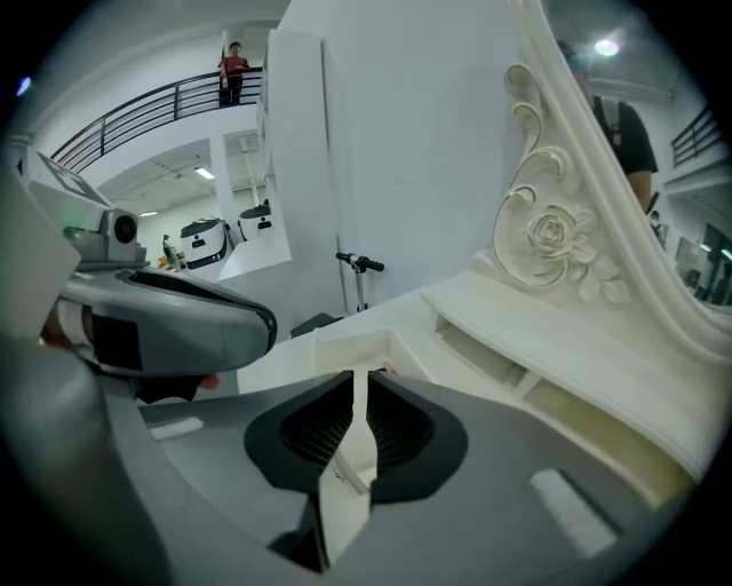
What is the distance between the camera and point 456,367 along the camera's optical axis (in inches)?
8.32

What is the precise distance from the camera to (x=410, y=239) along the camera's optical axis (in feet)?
1.419

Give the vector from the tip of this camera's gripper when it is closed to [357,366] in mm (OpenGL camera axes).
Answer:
(-2, -56, -121)

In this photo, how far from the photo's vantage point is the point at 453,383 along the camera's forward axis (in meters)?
0.193

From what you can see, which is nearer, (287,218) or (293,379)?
(293,379)

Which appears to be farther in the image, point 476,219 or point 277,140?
point 277,140

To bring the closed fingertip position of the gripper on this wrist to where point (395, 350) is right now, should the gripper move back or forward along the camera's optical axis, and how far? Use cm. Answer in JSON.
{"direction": "forward", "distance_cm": 11.0}

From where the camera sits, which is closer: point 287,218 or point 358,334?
point 358,334

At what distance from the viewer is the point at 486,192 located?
0.780ft

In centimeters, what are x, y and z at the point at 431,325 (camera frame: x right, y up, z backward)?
(11.0, -6.0, -26.6)

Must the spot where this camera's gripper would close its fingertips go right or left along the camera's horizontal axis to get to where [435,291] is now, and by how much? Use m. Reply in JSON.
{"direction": "right", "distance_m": 0.108}

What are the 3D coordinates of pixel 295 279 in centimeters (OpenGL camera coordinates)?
(-33.6, 4.3, -81.8)

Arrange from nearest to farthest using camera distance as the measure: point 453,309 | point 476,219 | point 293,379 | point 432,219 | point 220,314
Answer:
point 220,314
point 453,309
point 293,379
point 476,219
point 432,219

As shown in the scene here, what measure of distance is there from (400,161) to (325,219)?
0.479 m

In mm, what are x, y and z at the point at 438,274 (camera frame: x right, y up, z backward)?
(175, 34, -386)

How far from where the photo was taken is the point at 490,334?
150 millimetres

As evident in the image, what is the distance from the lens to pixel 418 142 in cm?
30.9

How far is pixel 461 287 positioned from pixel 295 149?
805mm

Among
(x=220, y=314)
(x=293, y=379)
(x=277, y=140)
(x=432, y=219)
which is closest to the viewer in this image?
(x=220, y=314)

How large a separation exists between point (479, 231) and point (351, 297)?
2.284ft

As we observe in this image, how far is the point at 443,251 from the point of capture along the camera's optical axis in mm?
356

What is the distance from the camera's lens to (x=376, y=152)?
424mm

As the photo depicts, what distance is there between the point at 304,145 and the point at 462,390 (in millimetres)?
925

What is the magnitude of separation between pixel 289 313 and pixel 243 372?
0.668 meters

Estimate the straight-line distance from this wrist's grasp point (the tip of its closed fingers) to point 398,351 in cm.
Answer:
11.7

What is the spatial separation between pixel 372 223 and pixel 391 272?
0.583 feet

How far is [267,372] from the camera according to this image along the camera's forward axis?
9.03 inches
